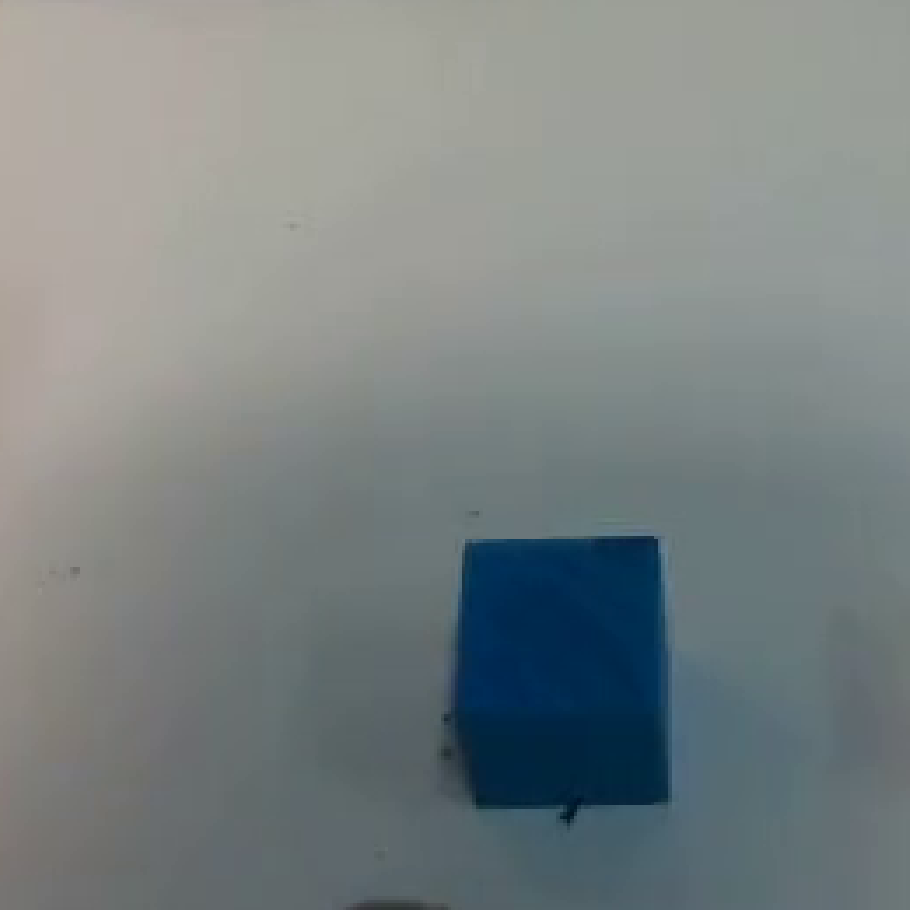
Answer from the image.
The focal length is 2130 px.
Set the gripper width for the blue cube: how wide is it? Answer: 5.0cm
